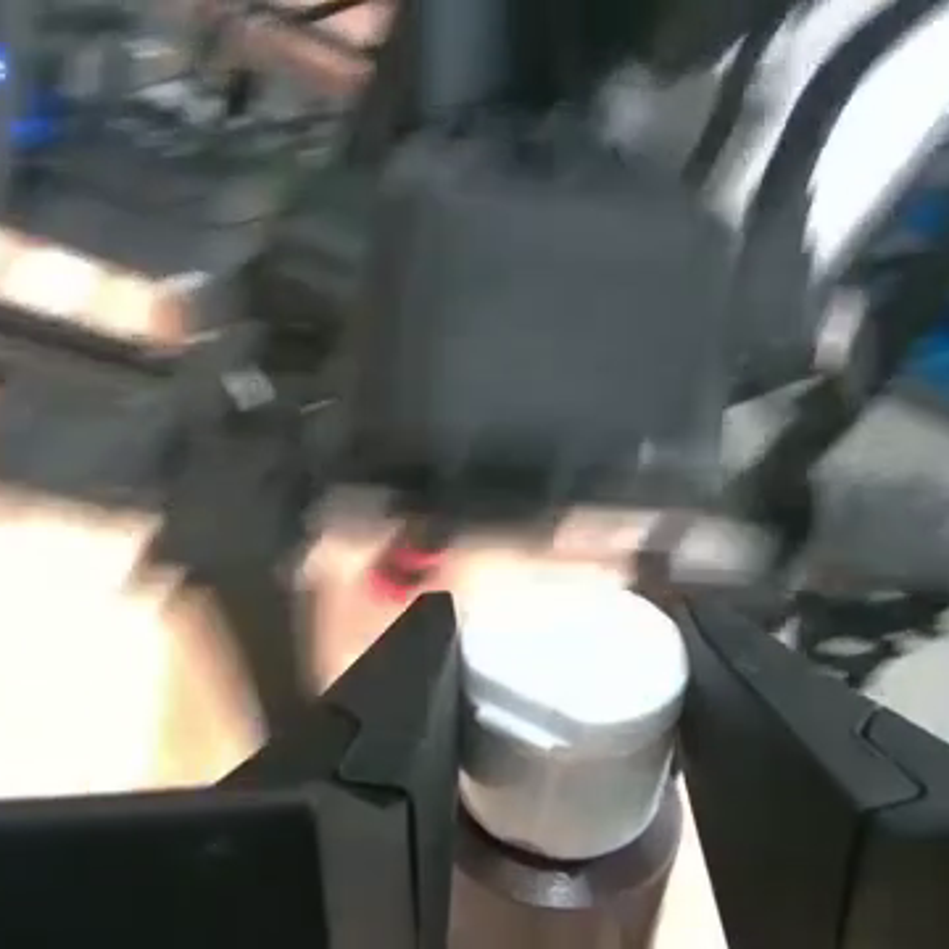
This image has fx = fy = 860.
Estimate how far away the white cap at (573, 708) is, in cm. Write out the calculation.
Physical span ≈ 3.2 cm
Endpoints: (573, 578), (573, 858)
Span in the image = 858 - 578 = 280 px
Depth = focal length * physical span / span in the image = 860 * 3.2 / 280 = 9.8 cm
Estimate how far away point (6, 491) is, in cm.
14.7
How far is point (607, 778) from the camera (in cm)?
9.3
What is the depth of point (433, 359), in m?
0.11
